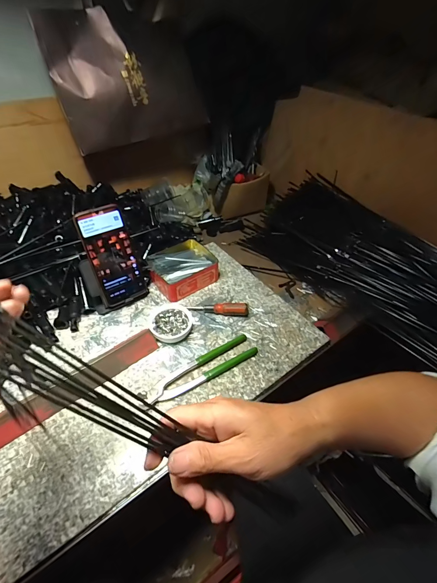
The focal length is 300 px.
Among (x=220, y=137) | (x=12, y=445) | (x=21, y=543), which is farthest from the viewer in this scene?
(x=220, y=137)

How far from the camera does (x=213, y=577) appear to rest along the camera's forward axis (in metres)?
0.825

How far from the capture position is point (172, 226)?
73.7cm

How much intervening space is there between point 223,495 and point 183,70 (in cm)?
78.0

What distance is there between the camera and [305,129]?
2.533 feet

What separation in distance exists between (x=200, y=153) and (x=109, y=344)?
0.557 m

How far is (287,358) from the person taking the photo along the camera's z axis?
500 mm

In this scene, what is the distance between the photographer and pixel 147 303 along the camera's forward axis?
58.0cm

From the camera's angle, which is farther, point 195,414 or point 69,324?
point 69,324

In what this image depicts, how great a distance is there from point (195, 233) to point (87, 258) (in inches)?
12.93

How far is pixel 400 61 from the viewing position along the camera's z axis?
2.559 ft

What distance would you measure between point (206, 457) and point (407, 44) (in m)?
1.029

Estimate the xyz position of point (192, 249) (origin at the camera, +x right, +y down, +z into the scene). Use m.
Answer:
(-0.059, -0.094, 0.664)

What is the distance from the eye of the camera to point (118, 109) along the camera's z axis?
57.9cm

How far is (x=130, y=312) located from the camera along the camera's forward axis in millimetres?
563

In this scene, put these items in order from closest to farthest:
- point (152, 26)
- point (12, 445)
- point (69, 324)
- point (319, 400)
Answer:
point (319, 400) → point (12, 445) → point (69, 324) → point (152, 26)

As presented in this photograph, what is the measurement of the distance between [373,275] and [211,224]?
41.0 centimetres

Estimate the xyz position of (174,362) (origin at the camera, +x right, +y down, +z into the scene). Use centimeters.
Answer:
(-7.1, 11.5, 48.6)

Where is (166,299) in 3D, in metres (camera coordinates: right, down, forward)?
(-0.103, 0.016, 0.590)

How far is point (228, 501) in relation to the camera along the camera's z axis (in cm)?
24.0

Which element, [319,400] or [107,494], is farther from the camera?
[107,494]

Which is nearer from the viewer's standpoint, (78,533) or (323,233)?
(78,533)

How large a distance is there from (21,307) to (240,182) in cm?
65.1
